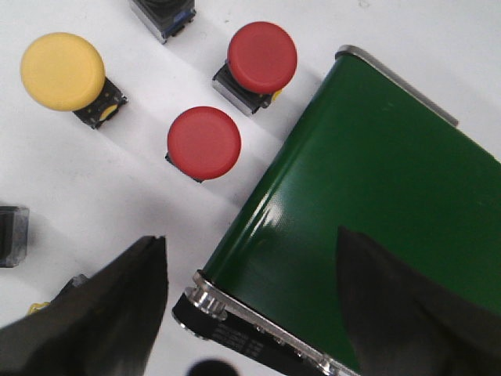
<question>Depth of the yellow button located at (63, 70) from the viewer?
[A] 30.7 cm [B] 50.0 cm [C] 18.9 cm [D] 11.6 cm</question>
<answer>C</answer>
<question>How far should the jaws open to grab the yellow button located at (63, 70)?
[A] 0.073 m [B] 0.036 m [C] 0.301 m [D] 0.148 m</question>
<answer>B</answer>
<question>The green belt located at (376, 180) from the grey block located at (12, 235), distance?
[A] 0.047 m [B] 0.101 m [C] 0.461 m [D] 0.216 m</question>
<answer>D</answer>
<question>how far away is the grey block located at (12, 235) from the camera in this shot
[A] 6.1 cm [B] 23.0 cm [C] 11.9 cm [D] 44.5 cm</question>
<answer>B</answer>
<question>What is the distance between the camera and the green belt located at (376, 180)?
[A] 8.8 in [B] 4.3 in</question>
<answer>A</answer>
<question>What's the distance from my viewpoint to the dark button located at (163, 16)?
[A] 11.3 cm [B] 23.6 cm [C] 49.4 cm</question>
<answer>B</answer>
